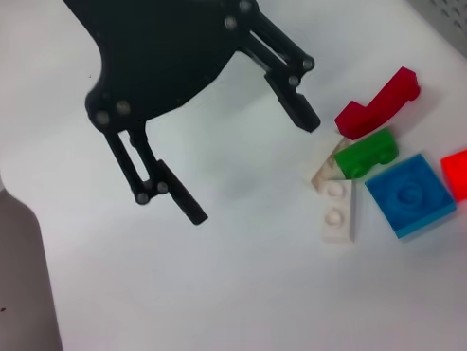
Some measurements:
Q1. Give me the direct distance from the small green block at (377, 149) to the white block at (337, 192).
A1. 3.1 centimetres

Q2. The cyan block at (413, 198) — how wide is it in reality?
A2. 3.1 centimetres

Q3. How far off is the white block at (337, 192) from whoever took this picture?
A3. 30.6 centimetres

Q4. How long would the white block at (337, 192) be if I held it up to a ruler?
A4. 3.3 centimetres

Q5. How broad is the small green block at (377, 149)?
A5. 1.5 centimetres

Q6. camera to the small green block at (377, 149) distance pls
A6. 30.2 centimetres

